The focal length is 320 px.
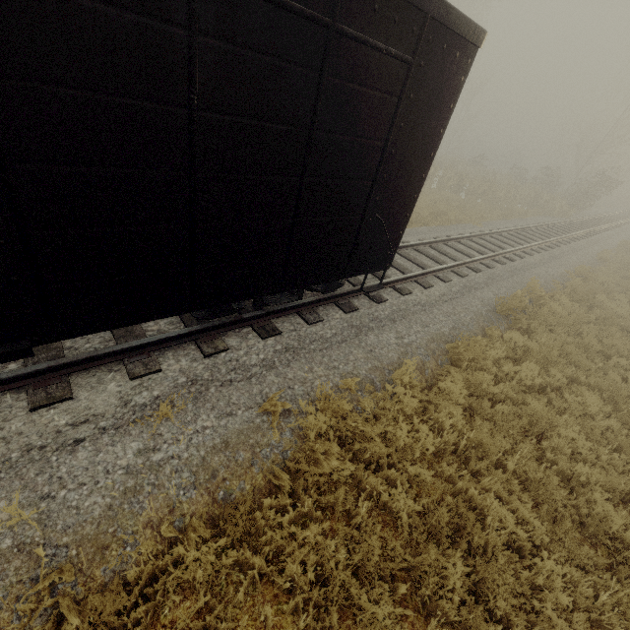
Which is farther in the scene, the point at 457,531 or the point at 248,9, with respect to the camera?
the point at 457,531

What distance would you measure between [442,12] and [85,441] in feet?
21.2

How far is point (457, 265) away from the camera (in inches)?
406

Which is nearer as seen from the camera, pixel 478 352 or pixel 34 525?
pixel 34 525

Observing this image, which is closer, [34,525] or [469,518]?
[34,525]

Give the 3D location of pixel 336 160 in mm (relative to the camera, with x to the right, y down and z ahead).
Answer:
(267, -1943, 3973)

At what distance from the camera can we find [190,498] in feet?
11.8

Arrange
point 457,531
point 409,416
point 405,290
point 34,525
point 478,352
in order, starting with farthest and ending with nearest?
point 405,290, point 478,352, point 409,416, point 457,531, point 34,525

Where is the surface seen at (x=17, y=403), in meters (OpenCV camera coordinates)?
(-3.50, 1.04, 3.70)

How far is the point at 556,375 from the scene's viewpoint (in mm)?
7258

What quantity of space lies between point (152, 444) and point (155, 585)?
137 cm

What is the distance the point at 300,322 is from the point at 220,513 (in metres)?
3.41

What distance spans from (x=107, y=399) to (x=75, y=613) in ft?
6.79

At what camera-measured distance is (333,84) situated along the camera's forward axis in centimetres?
336

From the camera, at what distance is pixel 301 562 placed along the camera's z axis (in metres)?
3.52

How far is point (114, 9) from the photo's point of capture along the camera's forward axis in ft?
6.91

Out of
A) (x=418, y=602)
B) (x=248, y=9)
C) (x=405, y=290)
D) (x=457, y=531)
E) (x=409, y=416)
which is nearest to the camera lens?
(x=248, y=9)

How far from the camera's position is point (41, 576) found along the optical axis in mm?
2662

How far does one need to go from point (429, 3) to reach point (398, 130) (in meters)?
1.25

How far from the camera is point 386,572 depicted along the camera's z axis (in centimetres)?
357

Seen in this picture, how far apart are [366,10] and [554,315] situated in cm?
1021

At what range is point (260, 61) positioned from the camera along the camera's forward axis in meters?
2.81

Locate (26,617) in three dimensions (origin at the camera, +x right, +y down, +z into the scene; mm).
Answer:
(-2472, 2590, 2695)
